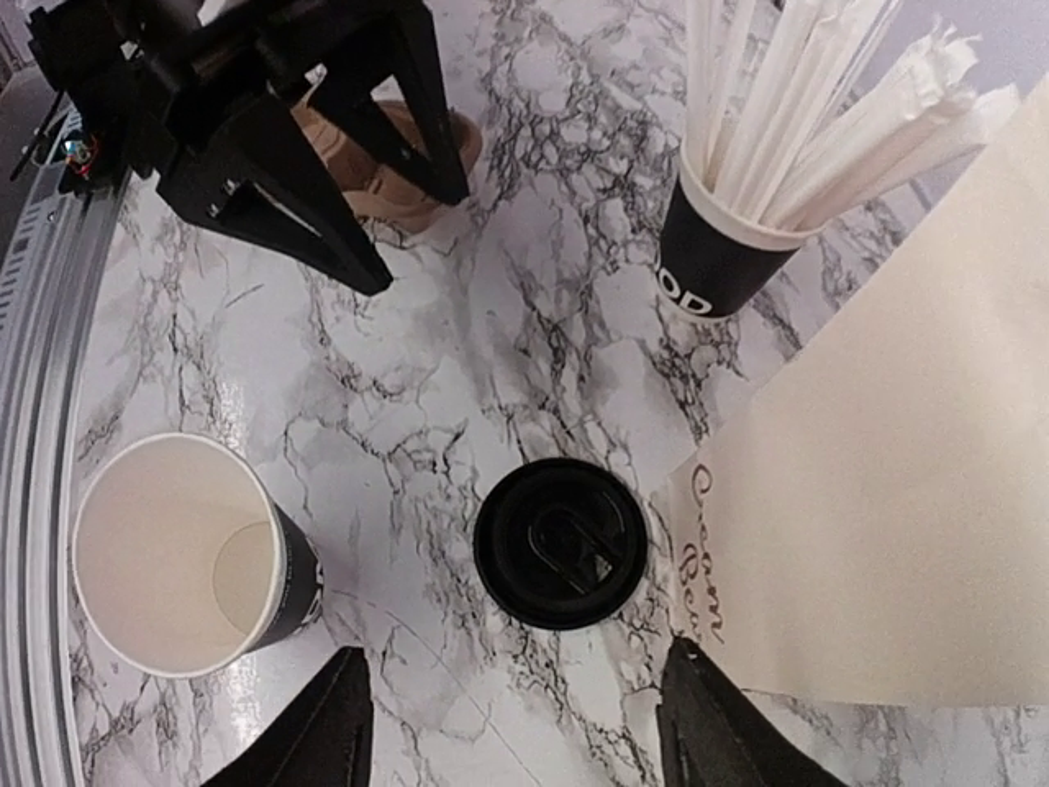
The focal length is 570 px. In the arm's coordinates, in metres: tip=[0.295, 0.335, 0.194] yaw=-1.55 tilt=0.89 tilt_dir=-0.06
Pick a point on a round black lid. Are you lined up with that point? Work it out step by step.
Round black lid: pixel (563, 533)
Spot straight below the gripper: (482, 652)
Error right in the image ~ 0.038 m
Error up in the image ~ 0.057 m
Image right, in the arm's axes = (cos(yaw), sin(yaw)) = (cos(-1.55), sin(-1.55)) = (0.021, -1.000)
Image up, in the arm's axes = (-sin(yaw), cos(yaw)) = (1.000, 0.021)
Move = error right * image right + error up * image up = 0.038 * (0.021, -1.000) + 0.057 * (1.000, 0.021) = (0.058, -0.037) m
Target = tip + move = (0.295, 0.335) + (0.058, -0.037) = (0.353, 0.298) m
Length of the move = sqrt(0.058**2 + (-0.037)**2) = 0.069 m
Lined up (within 0.02 m)? 0.069 >= 0.02, so no
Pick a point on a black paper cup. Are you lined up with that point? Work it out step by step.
Black paper cup: pixel (718, 258)
Spot straight below the gripper: (482, 652)
Error right in the image ~ 0.118 m
Error up in the image ~ 0.183 m
Image right, in the arm's axes = (cos(yaw), sin(yaw)) = (cos(-1.55), sin(-1.55)) = (0.021, -1.000)
Image up, in the arm's axes = (-sin(yaw), cos(yaw)) = (1.000, 0.021)
Move = error right * image right + error up * image up = 0.118 * (0.021, -1.000) + 0.183 * (1.000, 0.021) = (0.185, -0.114) m
Target = tip + move = (0.295, 0.335) + (0.185, -0.114) = (0.480, 0.221) m
Length of the move = sqrt(0.185**2 + (-0.114)**2) = 0.217 m
Lined up (within 0.02 m)? 0.217 >= 0.02, so no
